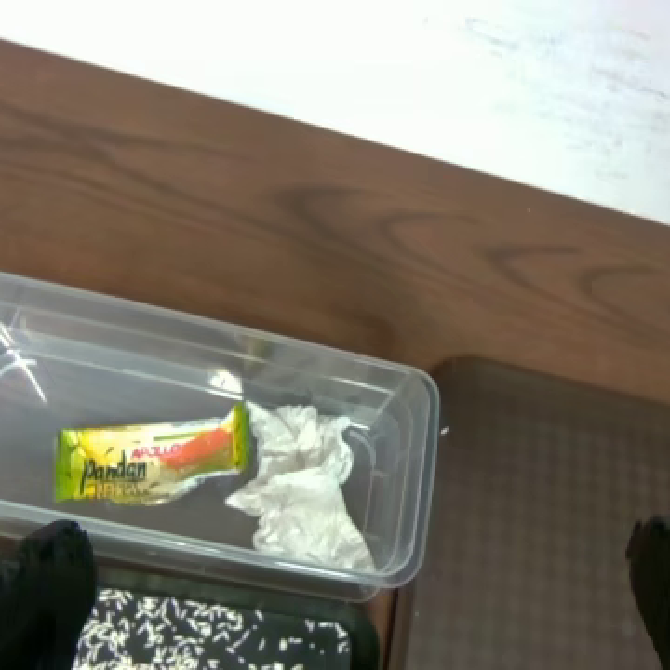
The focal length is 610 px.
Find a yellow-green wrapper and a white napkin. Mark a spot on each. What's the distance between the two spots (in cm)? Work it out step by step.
Yellow-green wrapper: pixel (136, 464), depth ~ 41.3 cm
White napkin: pixel (293, 499), depth ~ 39.8 cm
Offset across the image ~ 11.1 cm
Depth offset = 41.3 - 39.8 = 1.5 cm
Straight-line distance = sqrt(offset across the image**2 + depth offset**2) = sqrt(11.1**2 + 1.5**2) = 11.2 cm
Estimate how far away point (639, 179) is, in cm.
60.3
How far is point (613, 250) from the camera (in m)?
0.615
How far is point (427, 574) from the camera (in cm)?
43.2
